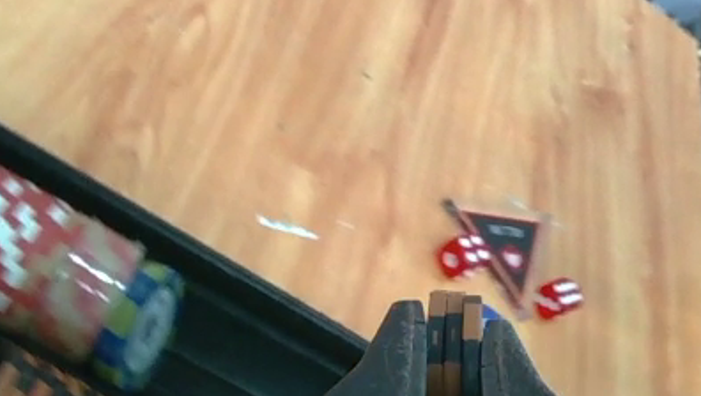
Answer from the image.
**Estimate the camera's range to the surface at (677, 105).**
roughly 56.5 centimeters

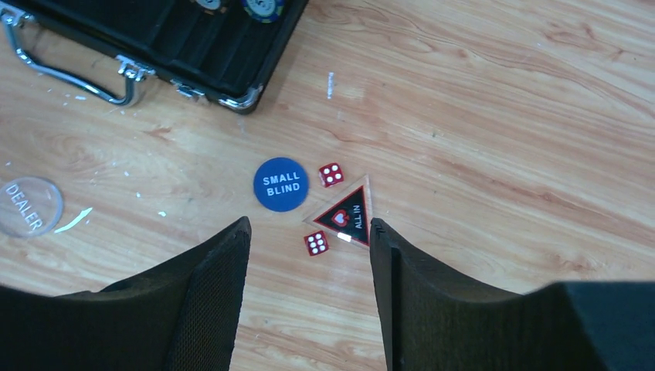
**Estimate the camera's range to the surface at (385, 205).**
roughly 30.0 centimeters

